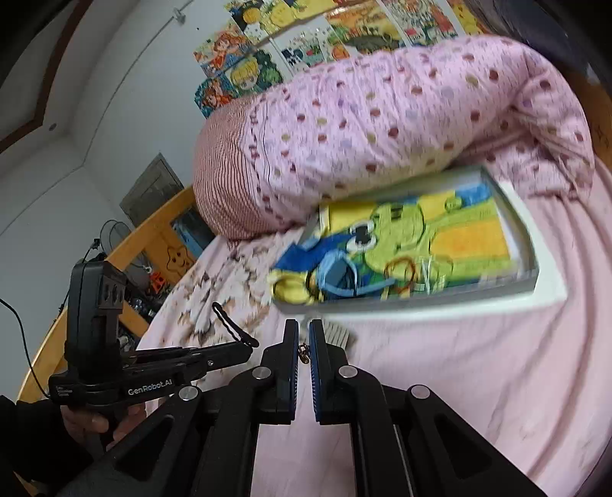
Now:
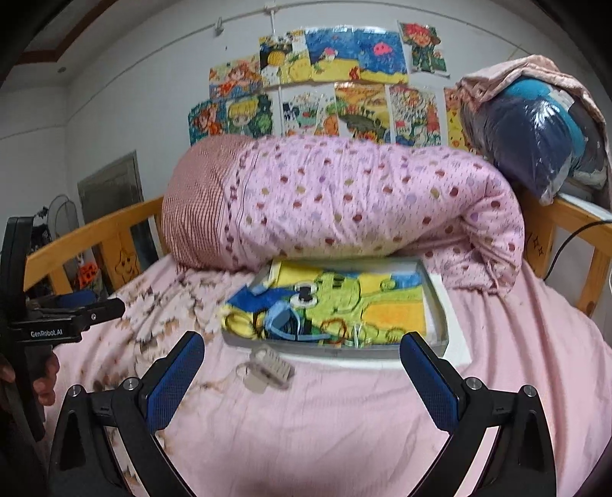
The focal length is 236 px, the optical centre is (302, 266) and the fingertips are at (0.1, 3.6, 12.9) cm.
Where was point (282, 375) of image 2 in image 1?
[339, 345]
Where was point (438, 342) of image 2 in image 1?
[527, 273]
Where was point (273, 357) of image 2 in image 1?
[326, 326]
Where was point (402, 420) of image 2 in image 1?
[488, 391]
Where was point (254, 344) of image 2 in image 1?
[308, 310]
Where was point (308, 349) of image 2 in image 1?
[369, 305]
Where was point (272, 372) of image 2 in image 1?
[327, 343]
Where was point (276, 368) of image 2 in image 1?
[330, 337]
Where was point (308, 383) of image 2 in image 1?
[373, 350]
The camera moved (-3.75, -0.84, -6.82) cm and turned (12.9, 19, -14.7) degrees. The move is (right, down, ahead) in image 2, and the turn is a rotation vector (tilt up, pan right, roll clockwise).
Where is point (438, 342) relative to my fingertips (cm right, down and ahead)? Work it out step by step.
Same point in image 1: (527, 273)
Lens distortion: too large to triangulate
Estimated depth ≈ 26.6 cm
Right of the camera ≈ 18.4 cm
Down from the camera ≈ 10.2 cm
From the fingertips = (right, down, depth) - fingertips = (18.4, 10.2, 26.6) - (0.1, 3.6, 12.9) = (18.3, 6.6, 13.7) cm
Would the fingertips close on that exact spot? no
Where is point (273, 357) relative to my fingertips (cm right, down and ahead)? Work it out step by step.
Same point in image 1: (326, 326)
Lens distortion: small
Corrected for the turn = (326, 326) rotated by (-12.9, -19, 14.7) degrees = (220, 384)
Parallax in x = 220 - 273 = -53 px
Pixels from centre = 220 - 302 = -82 px
Depth = (focal length × move right - pixels from centre × move ahead) / parallax = (236 × (-3.75) - (-82) × (-6.82)) / (-53) = (-885 - 559.24) / (-53) = -1444.24 / (-53) = 27.2 cm
Right of the camera ≈ -3.5 cm
Down from the camera ≈ 11.2 cm
From the fingertips = (right, down, depth) - fingertips = (-3.5, 11.2, 27.2) - (0.1, 3.6, 12.9) = (-3.6, 7.6, 14.3) cm
Would the fingertips close on that exact spot? no
